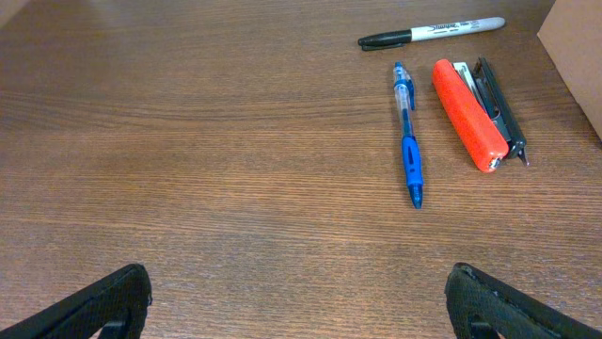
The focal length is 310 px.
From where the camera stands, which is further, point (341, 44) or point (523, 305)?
point (341, 44)

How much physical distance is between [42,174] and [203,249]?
0.624ft

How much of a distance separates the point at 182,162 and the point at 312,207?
0.407 feet

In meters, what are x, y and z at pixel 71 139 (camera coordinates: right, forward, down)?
(-0.231, 0.302, -0.030)

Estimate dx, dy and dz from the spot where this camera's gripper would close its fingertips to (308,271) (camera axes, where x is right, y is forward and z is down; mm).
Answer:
(5, 103, 32)

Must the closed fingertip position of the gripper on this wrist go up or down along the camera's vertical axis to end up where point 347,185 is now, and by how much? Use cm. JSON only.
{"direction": "up", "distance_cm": 2.2}

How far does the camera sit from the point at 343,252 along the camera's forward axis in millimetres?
202

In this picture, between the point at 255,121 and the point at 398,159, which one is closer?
the point at 398,159

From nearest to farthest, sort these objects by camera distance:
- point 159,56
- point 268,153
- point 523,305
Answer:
point 523,305
point 268,153
point 159,56

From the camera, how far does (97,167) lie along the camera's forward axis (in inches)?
10.87

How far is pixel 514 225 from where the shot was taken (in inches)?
7.62

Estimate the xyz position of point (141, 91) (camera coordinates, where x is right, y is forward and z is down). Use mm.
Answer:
(-172, 326, -84)

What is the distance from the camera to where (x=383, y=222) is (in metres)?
0.208

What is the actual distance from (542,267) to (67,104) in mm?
449

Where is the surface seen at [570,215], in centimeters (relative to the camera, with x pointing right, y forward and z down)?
(17.1, 19.2, 2.9)

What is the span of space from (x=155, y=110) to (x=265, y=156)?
13.7cm

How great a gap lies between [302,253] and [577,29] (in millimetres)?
264

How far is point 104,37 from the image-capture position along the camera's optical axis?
40.0 cm

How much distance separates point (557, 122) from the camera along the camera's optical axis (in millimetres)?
228

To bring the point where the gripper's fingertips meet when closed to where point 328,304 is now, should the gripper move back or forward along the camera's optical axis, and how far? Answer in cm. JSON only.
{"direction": "forward", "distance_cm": 9.1}

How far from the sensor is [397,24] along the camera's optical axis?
32.0 cm

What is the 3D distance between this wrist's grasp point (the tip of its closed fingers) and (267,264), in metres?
0.116

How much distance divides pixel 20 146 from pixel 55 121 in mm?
40

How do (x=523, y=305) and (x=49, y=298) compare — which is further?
(x=49, y=298)

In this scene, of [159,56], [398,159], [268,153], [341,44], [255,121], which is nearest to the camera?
[398,159]

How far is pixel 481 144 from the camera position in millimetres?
206

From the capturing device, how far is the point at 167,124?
11.48 inches
